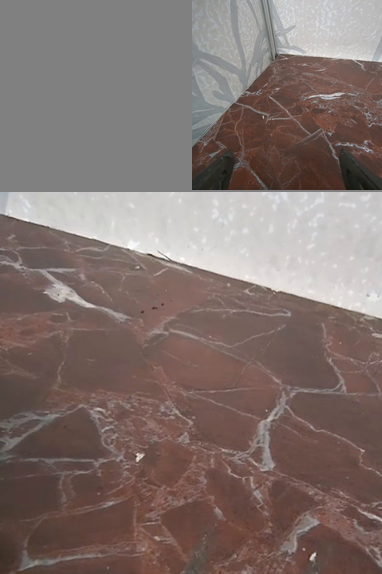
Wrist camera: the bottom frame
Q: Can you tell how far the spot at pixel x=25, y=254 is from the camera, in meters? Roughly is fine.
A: 0.39 m.
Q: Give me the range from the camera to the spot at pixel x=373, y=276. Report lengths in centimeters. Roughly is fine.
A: 44 cm.
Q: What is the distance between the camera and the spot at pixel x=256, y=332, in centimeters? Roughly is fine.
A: 36 cm.
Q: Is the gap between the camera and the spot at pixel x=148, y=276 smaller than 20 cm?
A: No.
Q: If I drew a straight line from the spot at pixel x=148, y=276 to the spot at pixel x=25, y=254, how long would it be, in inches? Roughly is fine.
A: 4 in.
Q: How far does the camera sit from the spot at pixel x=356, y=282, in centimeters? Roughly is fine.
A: 45 cm.
